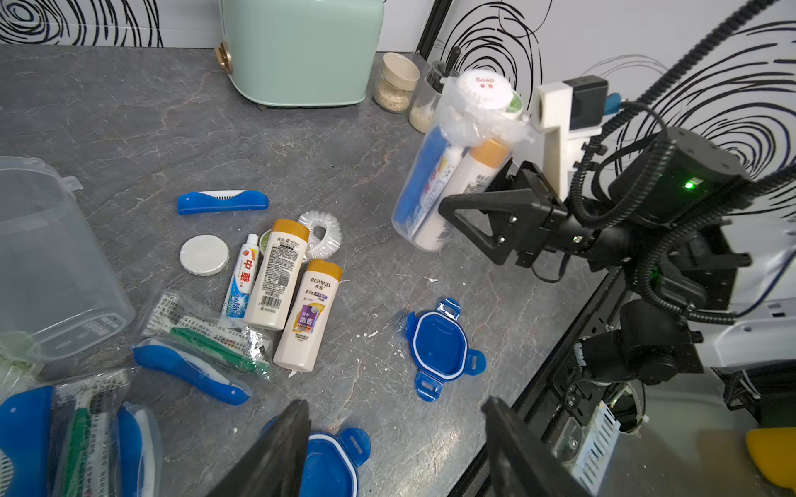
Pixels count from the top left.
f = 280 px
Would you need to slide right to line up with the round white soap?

No.

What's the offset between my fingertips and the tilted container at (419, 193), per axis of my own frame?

Right by 2.3 centimetres, up by 1.5 centimetres, forward by 19.6 centimetres.

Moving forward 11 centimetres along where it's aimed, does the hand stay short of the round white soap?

Yes.

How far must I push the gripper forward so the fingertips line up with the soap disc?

Approximately 19.0 centimetres.

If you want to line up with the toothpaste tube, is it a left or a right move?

Left.

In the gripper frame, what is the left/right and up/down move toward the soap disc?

Right by 7.4 centimetres, up by 9.7 centimetres.

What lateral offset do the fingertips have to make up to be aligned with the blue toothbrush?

Left by 18.6 centimetres.

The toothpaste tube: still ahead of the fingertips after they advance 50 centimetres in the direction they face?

No.

